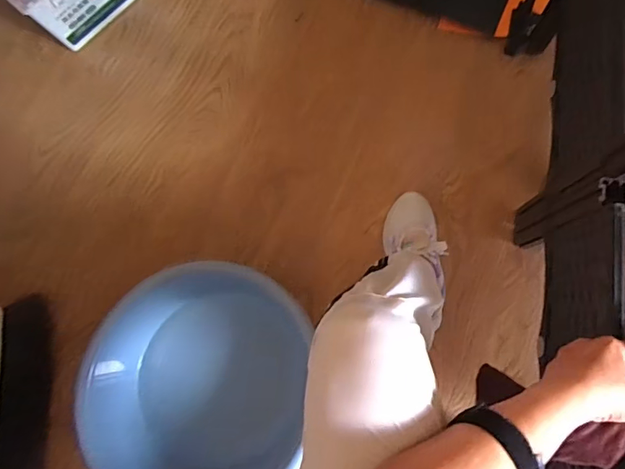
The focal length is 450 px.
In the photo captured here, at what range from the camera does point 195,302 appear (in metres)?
0.77

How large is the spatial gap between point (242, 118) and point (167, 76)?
207 millimetres

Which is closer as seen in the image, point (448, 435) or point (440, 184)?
point (448, 435)

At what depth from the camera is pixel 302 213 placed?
0.89m

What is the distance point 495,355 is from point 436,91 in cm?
52.5

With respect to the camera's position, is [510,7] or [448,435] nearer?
[448,435]

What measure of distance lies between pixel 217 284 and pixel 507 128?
2.040 ft

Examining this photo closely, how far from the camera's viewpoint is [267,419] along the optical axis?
74.0 cm

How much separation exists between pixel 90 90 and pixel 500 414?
98.8cm

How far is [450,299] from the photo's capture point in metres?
0.82

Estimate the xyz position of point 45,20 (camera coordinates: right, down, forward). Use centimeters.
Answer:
(-51.5, -42.1, 90.6)

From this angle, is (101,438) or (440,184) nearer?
(101,438)

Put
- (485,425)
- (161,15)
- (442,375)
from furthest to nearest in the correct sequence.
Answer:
(161,15)
(442,375)
(485,425)

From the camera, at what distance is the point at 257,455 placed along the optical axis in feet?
2.37

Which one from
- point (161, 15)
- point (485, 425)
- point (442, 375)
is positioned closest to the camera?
point (485, 425)

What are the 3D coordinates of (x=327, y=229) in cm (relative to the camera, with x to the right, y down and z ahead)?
(3.4, -1.2, 87.6)

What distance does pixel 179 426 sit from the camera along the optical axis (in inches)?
29.18

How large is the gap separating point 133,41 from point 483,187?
0.82 meters

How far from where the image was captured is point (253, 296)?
76.5cm

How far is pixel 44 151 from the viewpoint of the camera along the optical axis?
37.01 inches

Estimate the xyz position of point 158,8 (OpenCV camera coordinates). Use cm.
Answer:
(-34.1, -51.1, 101.3)

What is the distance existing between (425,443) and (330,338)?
4.12 inches

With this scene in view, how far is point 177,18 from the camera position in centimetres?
100.6
